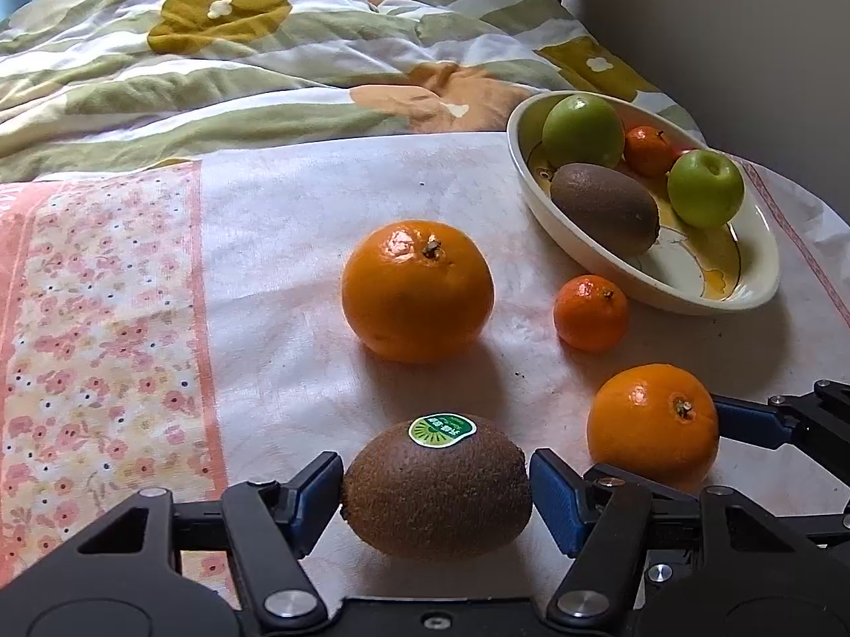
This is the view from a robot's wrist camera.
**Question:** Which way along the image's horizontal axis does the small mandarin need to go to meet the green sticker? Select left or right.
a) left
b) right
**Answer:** a

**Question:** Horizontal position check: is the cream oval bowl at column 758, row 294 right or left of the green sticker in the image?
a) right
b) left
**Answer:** a

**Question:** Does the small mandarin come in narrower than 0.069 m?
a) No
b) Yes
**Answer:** b

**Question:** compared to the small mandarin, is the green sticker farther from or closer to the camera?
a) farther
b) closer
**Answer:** b

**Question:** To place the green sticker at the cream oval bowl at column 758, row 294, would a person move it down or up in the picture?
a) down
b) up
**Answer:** b

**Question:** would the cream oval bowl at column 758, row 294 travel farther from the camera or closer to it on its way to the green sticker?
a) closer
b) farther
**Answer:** a

